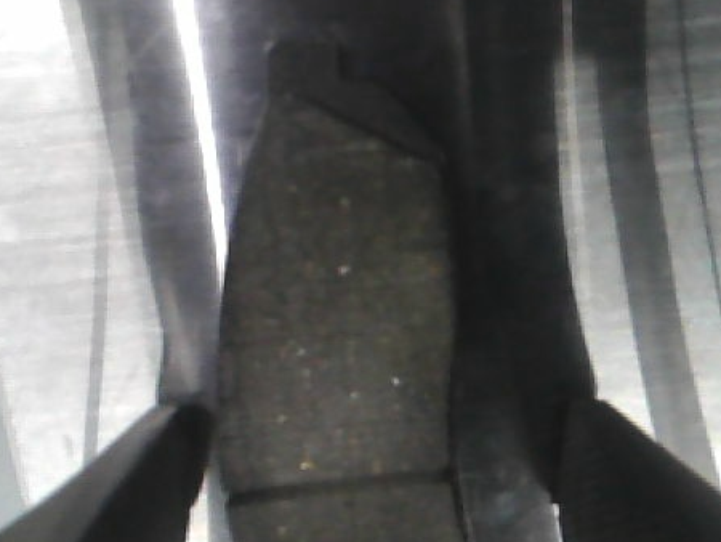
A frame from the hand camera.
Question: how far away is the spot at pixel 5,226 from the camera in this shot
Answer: around 123 mm

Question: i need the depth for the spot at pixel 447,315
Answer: around 110 mm

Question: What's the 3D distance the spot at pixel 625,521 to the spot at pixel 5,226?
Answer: around 98 mm

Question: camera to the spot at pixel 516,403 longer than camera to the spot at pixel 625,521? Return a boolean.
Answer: true

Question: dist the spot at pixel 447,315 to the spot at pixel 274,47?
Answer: around 45 mm

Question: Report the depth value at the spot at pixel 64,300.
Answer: around 126 mm

